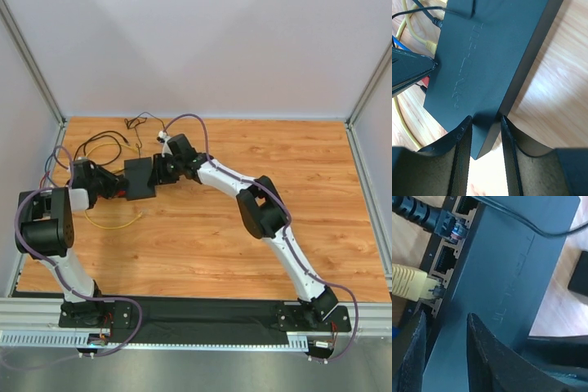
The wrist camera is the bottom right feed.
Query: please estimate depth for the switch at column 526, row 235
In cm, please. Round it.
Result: It's about 18 cm away.
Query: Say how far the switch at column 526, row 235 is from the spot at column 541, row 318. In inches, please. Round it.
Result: Approximately 6 in.
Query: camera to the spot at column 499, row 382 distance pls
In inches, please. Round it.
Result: 3 in, roughly.
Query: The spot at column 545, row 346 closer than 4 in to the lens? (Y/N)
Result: N
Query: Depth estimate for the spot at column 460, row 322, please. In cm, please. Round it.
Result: The depth is 16 cm.
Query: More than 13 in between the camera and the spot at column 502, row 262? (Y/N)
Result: N
